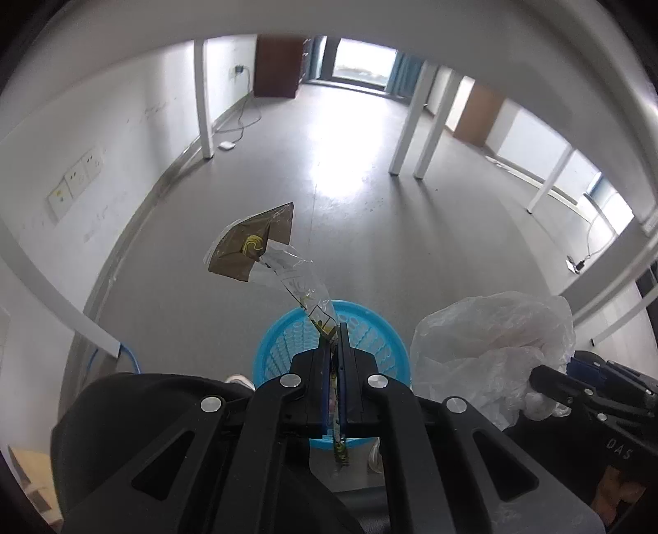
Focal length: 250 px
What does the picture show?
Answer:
A black gripper holds a clear and brown wrapper over a light blue basket, in a room with a shiny grey floor and white table legs.
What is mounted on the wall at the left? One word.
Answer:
Sockets
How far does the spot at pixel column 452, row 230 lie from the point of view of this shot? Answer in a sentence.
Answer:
It's 107.7 centimetres away.
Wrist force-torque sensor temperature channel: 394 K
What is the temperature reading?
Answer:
394 K
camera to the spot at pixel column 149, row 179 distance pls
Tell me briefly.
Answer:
About 80.8 centimetres.
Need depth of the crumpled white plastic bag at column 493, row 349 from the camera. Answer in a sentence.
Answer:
It's about 13.7 centimetres away.
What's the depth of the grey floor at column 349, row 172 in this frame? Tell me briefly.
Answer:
Maybe 120.8 centimetres.
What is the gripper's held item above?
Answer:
The blue basket
